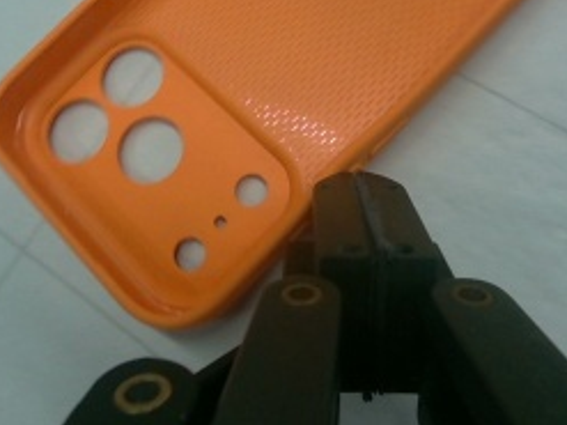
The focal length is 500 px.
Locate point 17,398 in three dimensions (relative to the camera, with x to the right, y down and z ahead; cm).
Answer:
(-6.3, 4.4, 12.4)

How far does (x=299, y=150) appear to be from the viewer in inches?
4.42

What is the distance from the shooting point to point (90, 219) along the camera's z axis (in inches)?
4.92

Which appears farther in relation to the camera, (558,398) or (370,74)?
(370,74)

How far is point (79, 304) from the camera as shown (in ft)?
0.408

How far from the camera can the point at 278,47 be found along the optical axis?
0.121 m

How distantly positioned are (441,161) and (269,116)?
0.042 metres

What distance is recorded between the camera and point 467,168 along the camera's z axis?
0.361 feet

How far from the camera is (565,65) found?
108 millimetres

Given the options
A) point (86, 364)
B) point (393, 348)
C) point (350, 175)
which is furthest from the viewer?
point (86, 364)

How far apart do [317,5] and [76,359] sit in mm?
103

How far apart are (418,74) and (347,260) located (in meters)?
0.061

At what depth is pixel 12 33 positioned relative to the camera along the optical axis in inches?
5.45

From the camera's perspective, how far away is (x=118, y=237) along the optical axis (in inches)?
4.84

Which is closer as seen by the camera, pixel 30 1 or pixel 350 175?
pixel 350 175

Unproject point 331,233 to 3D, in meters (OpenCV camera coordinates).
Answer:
(0.008, 0.003, 0.079)

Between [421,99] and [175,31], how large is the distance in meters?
0.064

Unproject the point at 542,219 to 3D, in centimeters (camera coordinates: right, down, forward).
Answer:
(5.6, 0.2, 10.5)

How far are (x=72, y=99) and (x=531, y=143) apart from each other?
11.3 cm

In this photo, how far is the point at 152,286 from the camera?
120mm

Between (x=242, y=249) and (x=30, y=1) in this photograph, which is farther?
(x=30, y=1)

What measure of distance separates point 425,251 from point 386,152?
1.77 inches

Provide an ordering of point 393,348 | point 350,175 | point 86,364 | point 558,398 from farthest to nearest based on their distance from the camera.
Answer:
1. point 86,364
2. point 350,175
3. point 393,348
4. point 558,398
